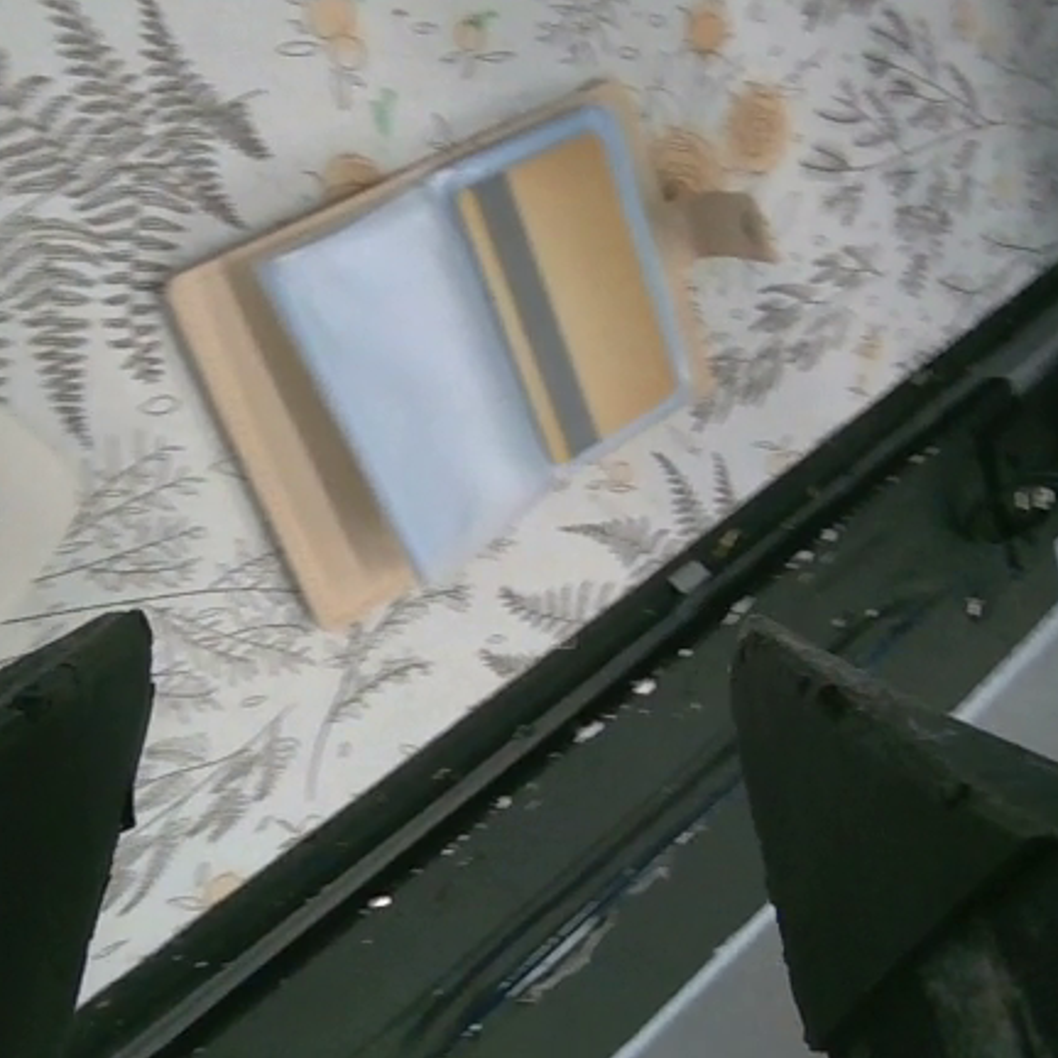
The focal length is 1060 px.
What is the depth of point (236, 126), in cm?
26.2
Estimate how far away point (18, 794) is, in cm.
10.4
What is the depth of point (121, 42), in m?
0.245
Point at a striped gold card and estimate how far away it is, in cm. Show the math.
Location: (540, 211)
Endpoints: (524, 160), (624, 426)
Size in the image = √((624 − 524)² + (426 − 160)²) = 284 px
True size ≈ 8.5 cm
Distance from the camera = focal length × true size ÷ size in the image = 1060 × 8.5 ÷ 284 = 31.7 cm
